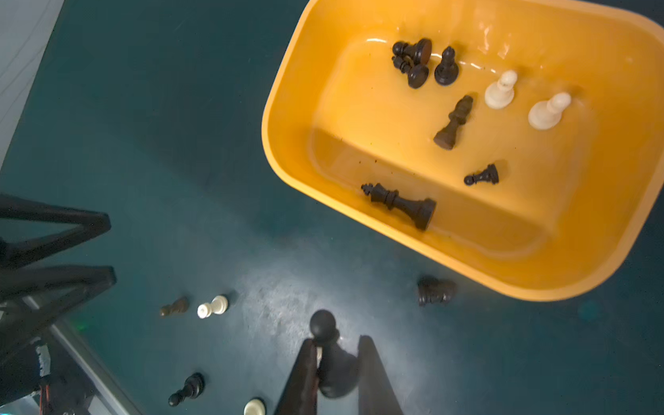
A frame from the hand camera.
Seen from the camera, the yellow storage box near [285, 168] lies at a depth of 212 millimeters.
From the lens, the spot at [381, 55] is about 258 millimeters away.
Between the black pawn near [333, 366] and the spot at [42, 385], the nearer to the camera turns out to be the black pawn near [333, 366].
